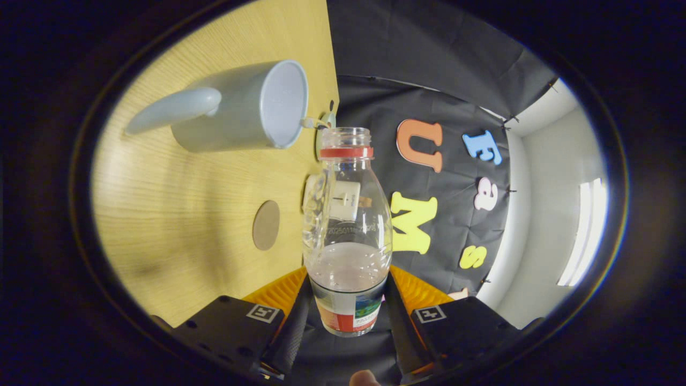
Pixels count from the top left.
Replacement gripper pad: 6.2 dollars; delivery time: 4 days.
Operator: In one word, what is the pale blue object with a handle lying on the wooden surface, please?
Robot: Mug
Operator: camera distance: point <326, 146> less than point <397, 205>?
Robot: yes
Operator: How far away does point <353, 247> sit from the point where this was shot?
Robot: approx. 9.7 centimeters
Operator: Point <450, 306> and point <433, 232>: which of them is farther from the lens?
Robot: point <433, 232>
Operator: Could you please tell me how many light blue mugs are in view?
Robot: There is one light blue mug.
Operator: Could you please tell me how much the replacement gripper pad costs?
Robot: The replacement gripper pad costs 6.2 dollars.
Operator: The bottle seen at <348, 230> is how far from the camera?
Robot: approx. 9.6 centimeters
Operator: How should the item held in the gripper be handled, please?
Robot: Keep it upright and grip gently.
